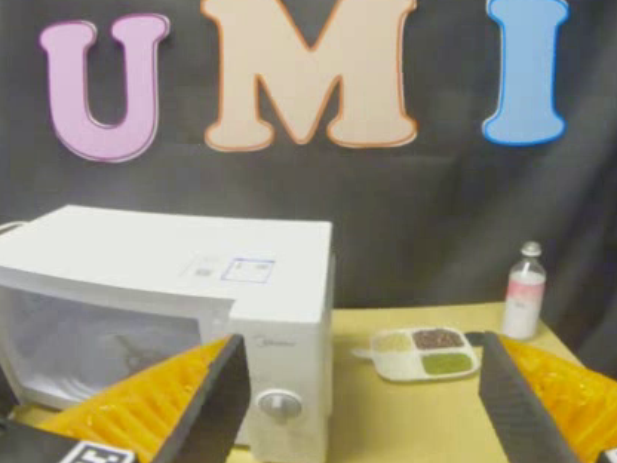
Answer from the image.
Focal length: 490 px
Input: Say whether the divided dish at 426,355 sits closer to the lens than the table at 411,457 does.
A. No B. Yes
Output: A
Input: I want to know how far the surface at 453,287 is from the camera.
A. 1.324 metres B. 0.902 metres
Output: B
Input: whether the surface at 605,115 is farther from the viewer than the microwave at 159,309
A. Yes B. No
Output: A
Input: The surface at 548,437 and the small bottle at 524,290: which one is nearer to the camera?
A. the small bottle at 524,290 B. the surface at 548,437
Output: B
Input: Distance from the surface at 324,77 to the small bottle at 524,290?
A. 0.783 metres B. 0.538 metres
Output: B
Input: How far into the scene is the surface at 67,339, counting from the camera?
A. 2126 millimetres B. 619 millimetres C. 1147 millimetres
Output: B
